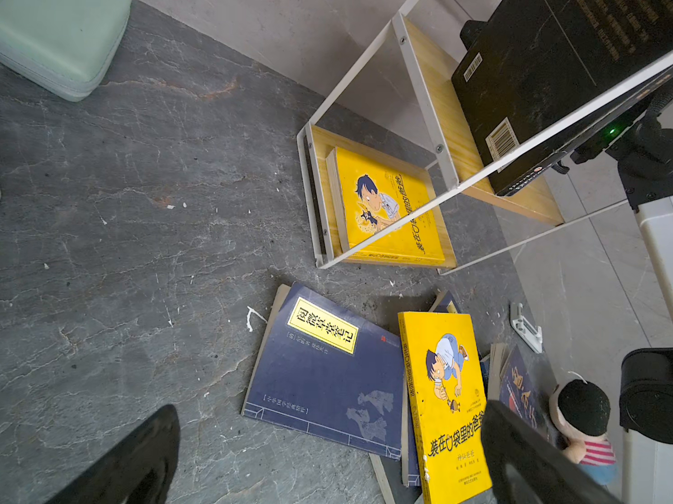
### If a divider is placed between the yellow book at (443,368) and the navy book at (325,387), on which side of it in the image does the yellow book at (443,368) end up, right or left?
Right.

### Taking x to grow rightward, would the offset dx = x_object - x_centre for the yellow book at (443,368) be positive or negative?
Positive.

